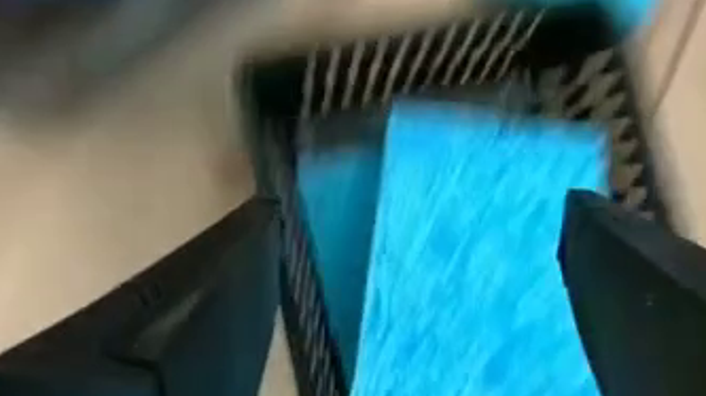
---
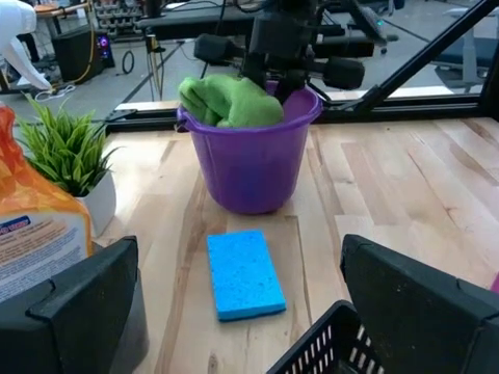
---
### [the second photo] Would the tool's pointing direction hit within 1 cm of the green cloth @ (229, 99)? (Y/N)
N.

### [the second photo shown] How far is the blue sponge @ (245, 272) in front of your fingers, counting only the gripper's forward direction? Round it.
The blue sponge @ (245, 272): 19 cm.

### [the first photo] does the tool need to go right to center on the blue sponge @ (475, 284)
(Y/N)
Y.

